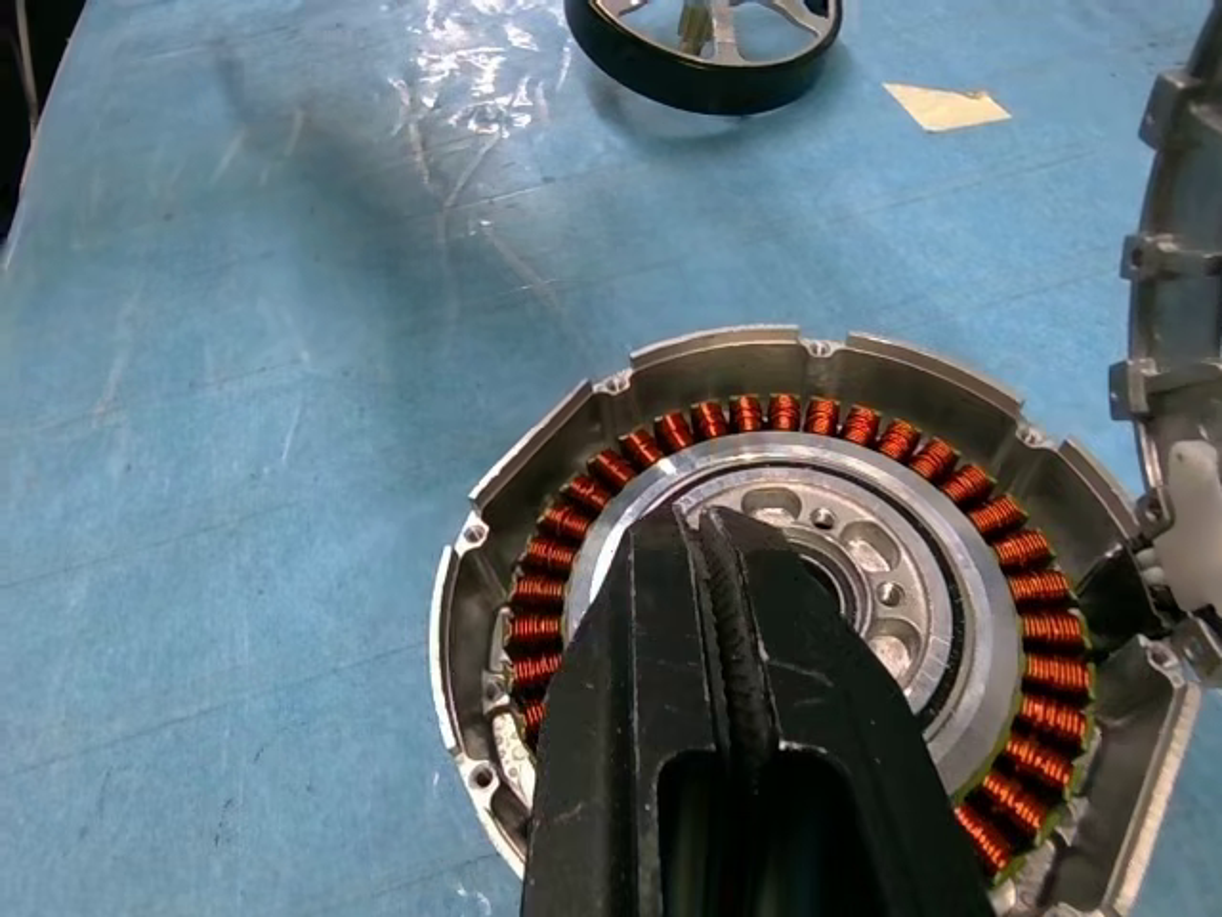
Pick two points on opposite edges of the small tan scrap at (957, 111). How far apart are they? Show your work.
Physical span: about 3.0 cm
Opposite edges: (901, 106), (1009, 117)
Span in pixels = sqrt((1009 - 901)^2 + (117 - 106)^2) = 109 px
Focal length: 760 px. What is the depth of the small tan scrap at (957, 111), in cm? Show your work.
Depth = focal length * physical span / span in pixels = 760 * 3.0 / 109 = 20.9 cm
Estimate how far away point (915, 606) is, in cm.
10.4
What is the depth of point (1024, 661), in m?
0.100
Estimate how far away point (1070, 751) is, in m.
0.095
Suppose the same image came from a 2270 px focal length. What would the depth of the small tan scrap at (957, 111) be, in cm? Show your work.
Depth = focal length * physical span / span in pixels = 2270 * 3.0 / 109 = 62.5 cm
